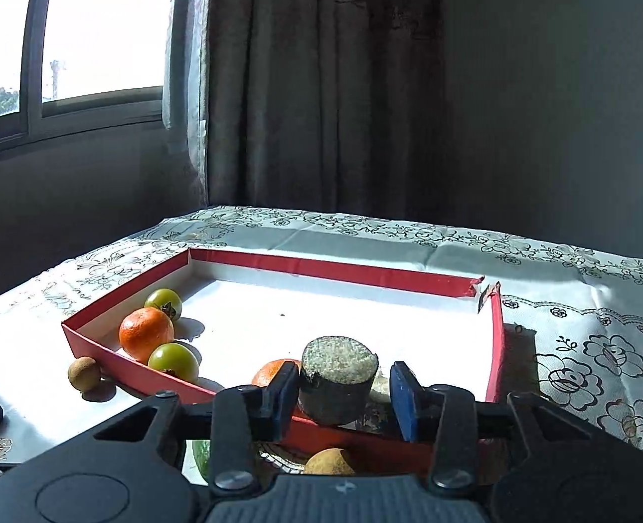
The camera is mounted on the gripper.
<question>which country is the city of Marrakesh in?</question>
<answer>Marrakesh is in Morocco.</answer>
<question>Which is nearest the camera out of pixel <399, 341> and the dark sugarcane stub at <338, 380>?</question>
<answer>The dark sugarcane stub at <338, 380></answer>
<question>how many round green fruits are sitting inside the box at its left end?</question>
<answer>There are two round green fruits at the left end of the box.</answer>
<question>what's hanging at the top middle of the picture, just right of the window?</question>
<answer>That's a dark curtain.</answer>
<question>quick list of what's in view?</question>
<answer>Window, curtain, patterned tablecloth, shallow red-and-white box, green and orange fruits, small brown round items, dark cylindrical chunk, black gripper</answer>
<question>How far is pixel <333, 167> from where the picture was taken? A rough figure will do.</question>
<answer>About 37 in</answer>
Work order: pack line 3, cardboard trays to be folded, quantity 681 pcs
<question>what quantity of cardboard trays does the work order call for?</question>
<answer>It calls for 681 pcs.</answer>
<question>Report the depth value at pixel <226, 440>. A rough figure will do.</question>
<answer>About 3 in</answer>
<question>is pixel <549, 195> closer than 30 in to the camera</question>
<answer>No</answer>
